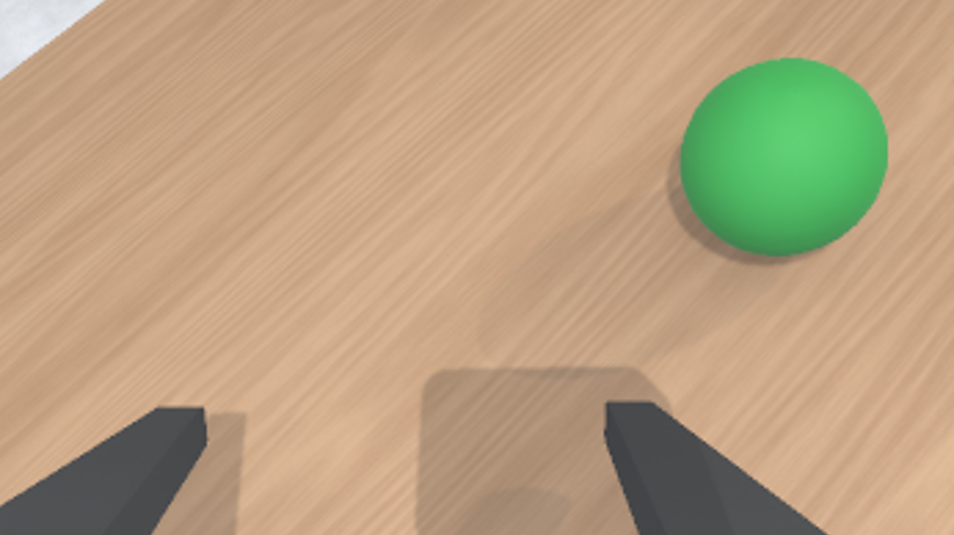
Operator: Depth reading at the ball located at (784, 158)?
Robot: roughly 144 millimeters
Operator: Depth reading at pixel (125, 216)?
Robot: roughly 209 millimeters
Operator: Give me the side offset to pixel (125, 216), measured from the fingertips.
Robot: left: 69 millimeters
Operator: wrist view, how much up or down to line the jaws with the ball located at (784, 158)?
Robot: up: 43 millimeters
